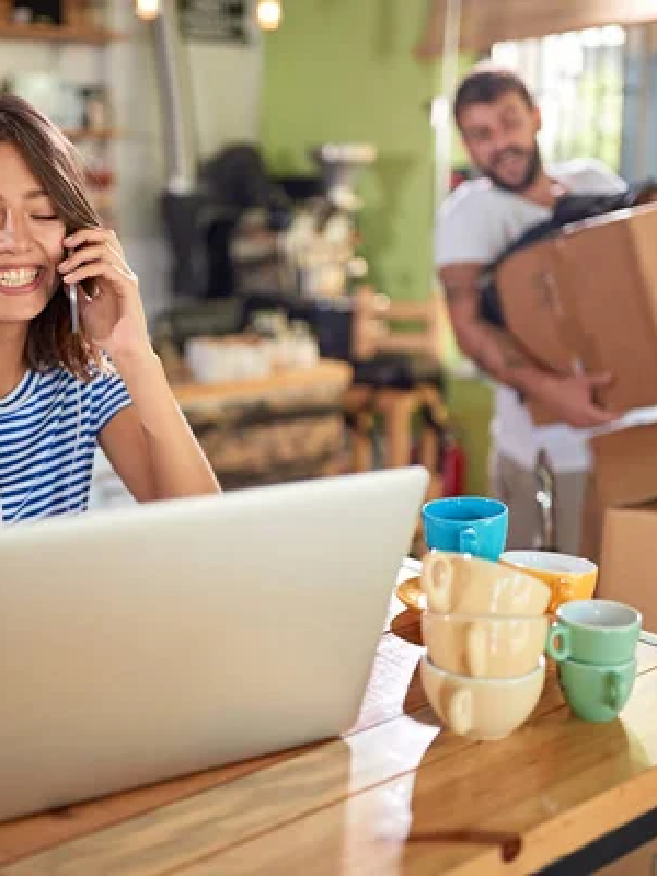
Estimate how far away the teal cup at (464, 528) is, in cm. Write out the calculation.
Edges: (422, 528), (508, 528)
Real size ≈ 9.4 cm
Apparent size = 508 − 422 = 86 px
Focal length ≈ 1180 px
Distance = focal length × real size / apparent size = 1180 × 9.4 / 86 = 129.0 cm
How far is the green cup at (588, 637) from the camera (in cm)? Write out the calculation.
Edges: (548, 633), (641, 633)
Real size ≈ 8.4 cm
Apparent size = 641 − 548 = 93 px
Distance = focal length × real size / apparent size = 1180 × 8.4 / 93 = 106.6 cm
